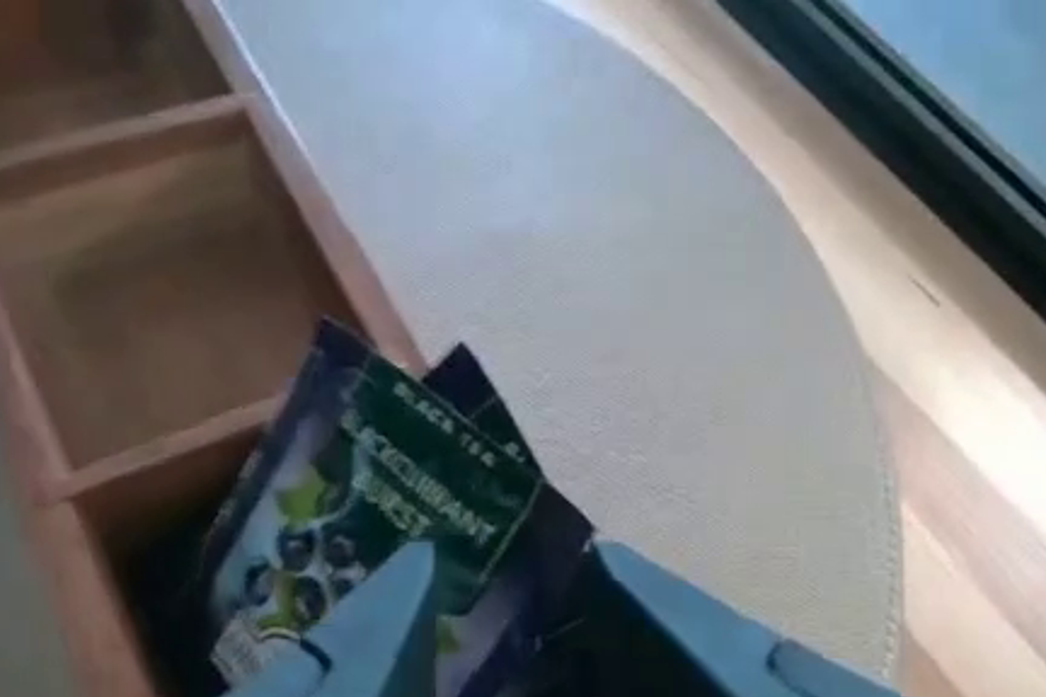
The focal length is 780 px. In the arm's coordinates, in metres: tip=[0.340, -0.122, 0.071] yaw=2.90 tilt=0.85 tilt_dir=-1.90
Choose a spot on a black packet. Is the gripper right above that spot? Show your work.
Black packet: at (364, 494)
Going straight down, the gripper lands at: (526, 570)
Gap right in the picture ~ -0.023 m
Gap up in the picture ~ 0.015 m
Picture right, in the arm's axes = (cos(yaw), sin(yaw)) = (cos(2.90), sin(2.90)) = (-0.971, 0.239)
Picture up, in the arm's axes = (-sin(yaw), cos(yaw)) = (-0.239, -0.971)
Move = gap right * picture right + gap up * picture up = -0.023 * (-0.971, 0.239) + 0.015 * (-0.239, -0.971) = (0.019, -0.020) m
New position = tip + move = (0.340, -0.122) + (0.019, -0.020) = (0.359, -0.142) m
Distance to move = sqrt(0.019**2 + (-0.020)**2) = 0.028 m
Lined up (within 0.02 m)? 0.028 >= 0.02, so no
